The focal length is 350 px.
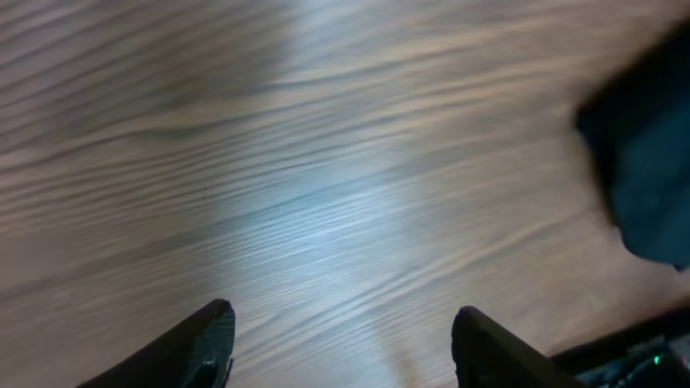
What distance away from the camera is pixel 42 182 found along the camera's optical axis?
0.18m

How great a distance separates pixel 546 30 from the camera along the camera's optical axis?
20.5 centimetres

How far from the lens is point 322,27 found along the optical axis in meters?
0.18

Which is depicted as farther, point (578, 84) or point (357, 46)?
point (578, 84)

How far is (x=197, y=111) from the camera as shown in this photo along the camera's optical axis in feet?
0.60

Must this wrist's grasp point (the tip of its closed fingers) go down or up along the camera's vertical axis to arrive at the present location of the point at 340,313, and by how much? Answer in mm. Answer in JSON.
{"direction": "down", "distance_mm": 61}

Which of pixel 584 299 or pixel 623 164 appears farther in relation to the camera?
pixel 584 299

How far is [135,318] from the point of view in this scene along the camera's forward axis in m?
0.24

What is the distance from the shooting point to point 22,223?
0.629 feet

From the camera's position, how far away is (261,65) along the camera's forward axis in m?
0.18

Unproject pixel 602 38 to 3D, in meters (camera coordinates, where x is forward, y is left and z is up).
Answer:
(0.215, -0.159, 0.097)

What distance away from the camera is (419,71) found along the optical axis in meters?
0.20

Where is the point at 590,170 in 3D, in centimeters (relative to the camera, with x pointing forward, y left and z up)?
(26.7, -18.7, 1.8)

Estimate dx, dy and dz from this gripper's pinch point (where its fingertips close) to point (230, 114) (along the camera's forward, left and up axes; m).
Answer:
(0.093, 0.062, 0.077)

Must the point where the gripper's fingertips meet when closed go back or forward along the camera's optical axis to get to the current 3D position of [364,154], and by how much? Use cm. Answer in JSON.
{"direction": "forward", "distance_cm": 12.3}

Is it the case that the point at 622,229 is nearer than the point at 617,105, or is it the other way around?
the point at 617,105

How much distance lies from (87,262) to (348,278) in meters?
0.17

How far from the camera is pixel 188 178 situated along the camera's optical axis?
0.656 feet

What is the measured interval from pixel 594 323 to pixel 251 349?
359 millimetres

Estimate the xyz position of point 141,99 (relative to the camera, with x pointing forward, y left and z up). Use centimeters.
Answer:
(17.5, 10.3, 4.8)

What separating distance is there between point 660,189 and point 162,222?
33.9cm

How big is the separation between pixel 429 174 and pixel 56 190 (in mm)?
218

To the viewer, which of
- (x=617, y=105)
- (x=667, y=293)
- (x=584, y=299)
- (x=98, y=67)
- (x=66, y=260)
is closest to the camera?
(x=98, y=67)

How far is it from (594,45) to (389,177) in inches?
5.96

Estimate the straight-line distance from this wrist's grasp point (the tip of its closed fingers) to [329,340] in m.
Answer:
0.22

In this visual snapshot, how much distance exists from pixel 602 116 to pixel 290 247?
231 millimetres

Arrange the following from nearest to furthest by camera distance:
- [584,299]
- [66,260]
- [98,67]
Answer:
[98,67] → [66,260] → [584,299]
